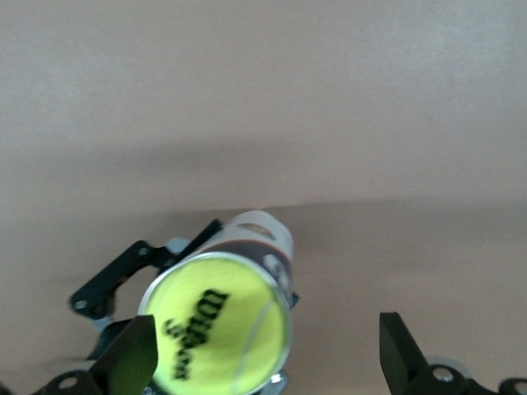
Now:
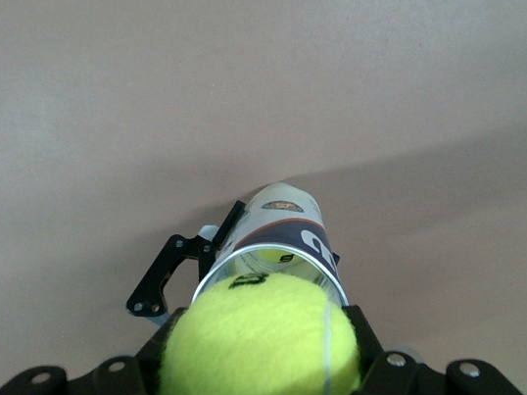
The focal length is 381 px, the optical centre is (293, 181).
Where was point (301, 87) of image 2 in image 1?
[303, 125]
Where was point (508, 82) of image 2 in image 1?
[503, 166]
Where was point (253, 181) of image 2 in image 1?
[238, 201]
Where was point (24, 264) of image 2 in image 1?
[10, 225]
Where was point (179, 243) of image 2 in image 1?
[143, 251]
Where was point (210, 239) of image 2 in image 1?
[175, 253]
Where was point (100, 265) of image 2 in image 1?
[79, 243]
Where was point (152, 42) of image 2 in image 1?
[174, 51]
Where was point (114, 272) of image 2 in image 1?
[90, 253]
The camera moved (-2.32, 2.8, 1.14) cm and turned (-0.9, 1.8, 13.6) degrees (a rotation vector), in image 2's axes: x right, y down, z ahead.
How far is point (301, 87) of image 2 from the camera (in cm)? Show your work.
In image 1: (303, 125)
Lens distortion: small
Corrected for the turn = (303, 125) rotated by (0.9, -1.8, -13.6) degrees = (277, 120)
Disparity in y = 120 - 87 = 33 px
Pixels from centre = 120 - 181 = -61 px
Depth = (focal length * move down - pixels from centre * move ahead) / disparity = (381 * 2.8 - (-61) * 1.14) / 33 = (1066.8 - (-69.54)) / 33 = 1136.34 / 33 = 34.4 cm
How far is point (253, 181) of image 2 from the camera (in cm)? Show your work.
In image 1: (238, 201)
Lens distortion: small
Corrected for the turn = (238, 201) rotated by (0.9, -1.8, -13.6) degrees = (231, 209)
Disparity in y = 209 - 181 = 28 px
Pixels from centre = 209 - 181 = 28 px
Depth = (focal length * move down - pixels from centre * move ahead) / disparity = (381 * 2.8 - 28 * 1.14) / 28 = (1066.8 - 31.92) / 28 = 1034.88 / 28 = 37.0 cm
